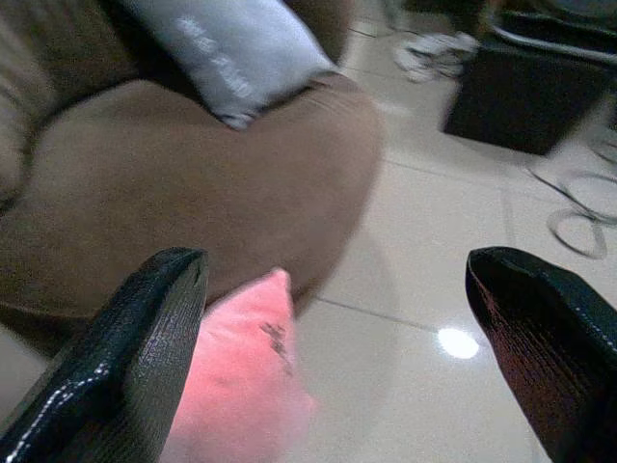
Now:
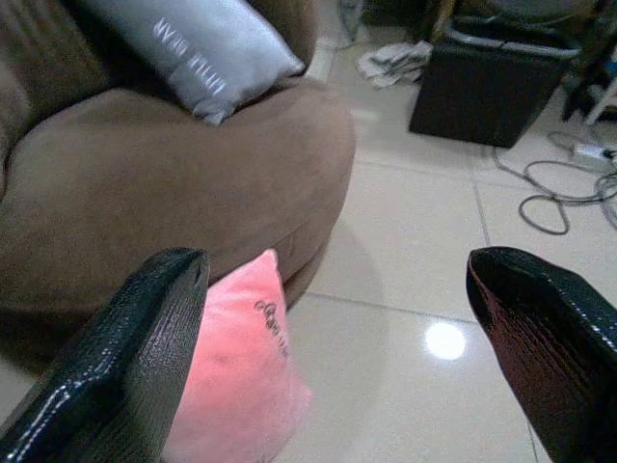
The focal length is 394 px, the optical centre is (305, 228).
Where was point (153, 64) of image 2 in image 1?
[178, 60]
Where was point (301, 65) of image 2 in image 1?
[332, 66]
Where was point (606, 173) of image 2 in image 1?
out of view
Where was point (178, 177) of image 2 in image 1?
[194, 184]
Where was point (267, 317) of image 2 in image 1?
[273, 339]
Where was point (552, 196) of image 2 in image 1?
[588, 213]
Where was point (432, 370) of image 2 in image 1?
[441, 391]
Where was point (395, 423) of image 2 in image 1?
[398, 443]
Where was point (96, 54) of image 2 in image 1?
[123, 44]
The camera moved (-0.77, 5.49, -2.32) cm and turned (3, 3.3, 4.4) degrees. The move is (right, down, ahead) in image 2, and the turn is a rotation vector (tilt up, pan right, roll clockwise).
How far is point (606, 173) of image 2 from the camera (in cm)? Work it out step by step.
Match in image 1: out of view, so can't triangulate
Depth by eye ≈ 131.2 cm
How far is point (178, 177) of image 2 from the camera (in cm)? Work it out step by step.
Match in image 1: (194, 184)
Lens distortion: small
Without the rotation = (194, 184) rotated by (-3, -3.3, -4.4) degrees = (167, 214)
Parallax in y = 214 − 177 = 37 px
Pixels from centre = 214 − 228 = -14 px
Depth = (focal length × move down − pixels from centre × move ahead) / parallax = (394 × 5.49 − (-14) × (-2.32)) / 37 = (2163.06 − 32.48) / 37 = 2130.58 / 37 = 57.6 cm
